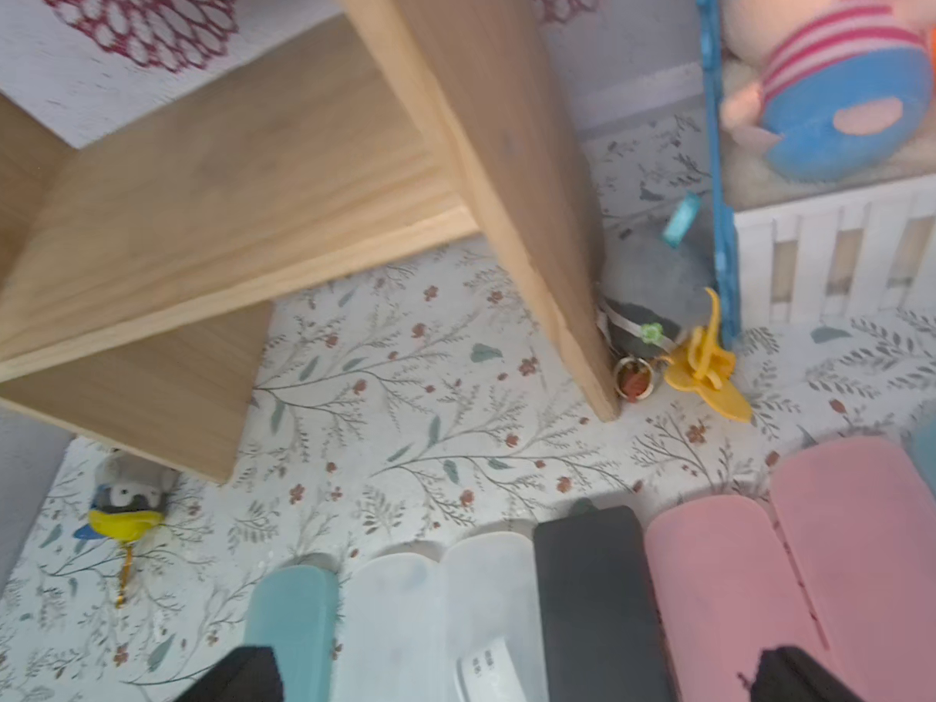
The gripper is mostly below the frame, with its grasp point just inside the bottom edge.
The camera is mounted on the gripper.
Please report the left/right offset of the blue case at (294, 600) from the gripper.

Estimate: 17.5 cm to the left.

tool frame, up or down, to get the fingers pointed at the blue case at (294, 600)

Move down.

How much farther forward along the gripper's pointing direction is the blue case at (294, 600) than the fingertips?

22.6 cm ahead.

